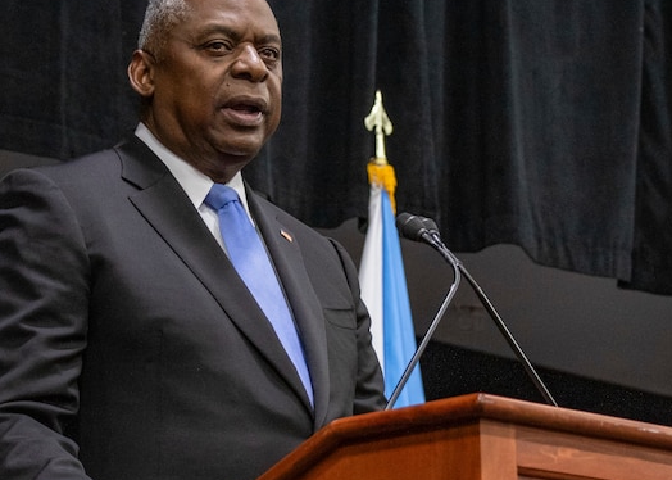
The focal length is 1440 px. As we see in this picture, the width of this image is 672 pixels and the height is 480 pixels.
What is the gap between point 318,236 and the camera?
6.89ft

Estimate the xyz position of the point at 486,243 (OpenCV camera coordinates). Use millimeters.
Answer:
(403, 9, 3836)

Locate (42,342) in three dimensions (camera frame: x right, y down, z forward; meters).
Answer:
(-0.32, 0.11, 1.57)

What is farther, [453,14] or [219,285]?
[453,14]

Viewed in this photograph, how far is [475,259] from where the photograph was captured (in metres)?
4.52

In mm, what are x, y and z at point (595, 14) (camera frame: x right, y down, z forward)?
(765, -663, 4235)

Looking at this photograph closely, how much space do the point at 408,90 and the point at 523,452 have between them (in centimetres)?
269

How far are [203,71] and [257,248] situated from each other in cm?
27

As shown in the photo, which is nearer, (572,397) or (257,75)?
(257,75)

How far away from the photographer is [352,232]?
169 inches

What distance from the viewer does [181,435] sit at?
1604 millimetres

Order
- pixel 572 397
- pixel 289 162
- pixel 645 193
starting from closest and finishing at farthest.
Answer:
pixel 289 162
pixel 645 193
pixel 572 397

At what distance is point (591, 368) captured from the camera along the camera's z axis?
5.46 m

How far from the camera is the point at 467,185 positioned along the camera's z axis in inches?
155

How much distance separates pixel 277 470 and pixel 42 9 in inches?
87.2

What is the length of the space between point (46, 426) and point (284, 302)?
39 cm

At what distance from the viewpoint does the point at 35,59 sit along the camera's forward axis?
3.26 meters

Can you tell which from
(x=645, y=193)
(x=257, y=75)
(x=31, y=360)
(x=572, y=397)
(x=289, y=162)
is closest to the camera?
(x=31, y=360)

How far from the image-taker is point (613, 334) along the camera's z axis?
5127 millimetres

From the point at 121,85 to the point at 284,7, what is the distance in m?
0.56

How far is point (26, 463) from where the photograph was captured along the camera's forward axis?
1455 mm

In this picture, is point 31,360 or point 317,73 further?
point 317,73

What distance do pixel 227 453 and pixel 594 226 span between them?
2.57 metres
